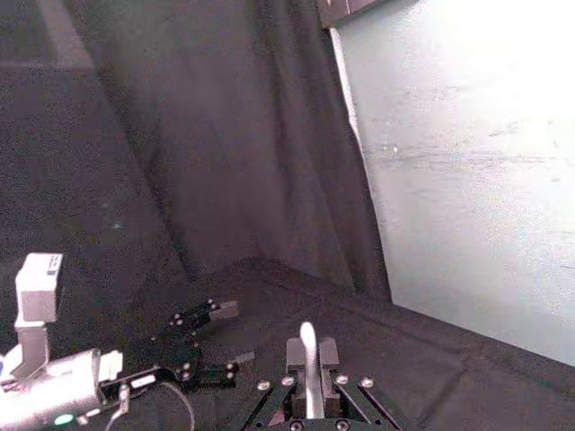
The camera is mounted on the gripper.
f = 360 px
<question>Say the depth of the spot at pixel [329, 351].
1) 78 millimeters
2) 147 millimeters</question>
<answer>2</answer>
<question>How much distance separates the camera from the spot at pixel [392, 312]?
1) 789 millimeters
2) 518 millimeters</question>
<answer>2</answer>
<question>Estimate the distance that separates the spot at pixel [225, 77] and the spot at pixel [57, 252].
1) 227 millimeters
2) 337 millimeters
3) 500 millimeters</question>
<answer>3</answer>
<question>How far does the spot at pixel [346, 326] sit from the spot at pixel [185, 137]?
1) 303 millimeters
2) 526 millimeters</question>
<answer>2</answer>
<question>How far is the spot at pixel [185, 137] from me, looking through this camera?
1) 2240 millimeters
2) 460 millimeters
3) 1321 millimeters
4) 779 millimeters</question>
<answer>4</answer>
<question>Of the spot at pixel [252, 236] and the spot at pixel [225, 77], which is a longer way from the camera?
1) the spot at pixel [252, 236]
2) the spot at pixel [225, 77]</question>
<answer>1</answer>
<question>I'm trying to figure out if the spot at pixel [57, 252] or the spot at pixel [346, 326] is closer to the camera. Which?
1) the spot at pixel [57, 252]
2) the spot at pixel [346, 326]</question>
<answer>2</answer>
